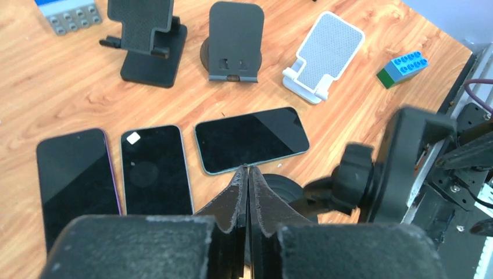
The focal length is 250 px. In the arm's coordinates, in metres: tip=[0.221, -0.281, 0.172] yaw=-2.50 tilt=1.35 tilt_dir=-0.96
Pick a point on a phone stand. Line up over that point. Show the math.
Phone stand: at (144, 63)
Going straight down, the gripper lands at: (228, 215)
Error right in the picture ≈ -0.126 m
Error up in the picture ≈ 0.198 m
Picture right, in the arm's axes = (cos(yaw), sin(yaw)) = (cos(-2.50), sin(-2.50)) = (-0.801, -0.598)
Picture up, in the arm's axes = (-sin(yaw), cos(yaw)) = (0.598, -0.801)
Move = error right · picture right + error up · picture up = -0.126 · (-0.801, -0.598) + 0.198 · (0.598, -0.801) = (0.219, -0.083) m
Target = tip + move = (0.221, -0.281) + (0.219, -0.083) = (0.440, -0.364) m
Length of the move = √(0.219² + (-0.083)²) = 0.234 m
Lined up already (within 0.02 m)? 0.234 ≥ 0.02, so no
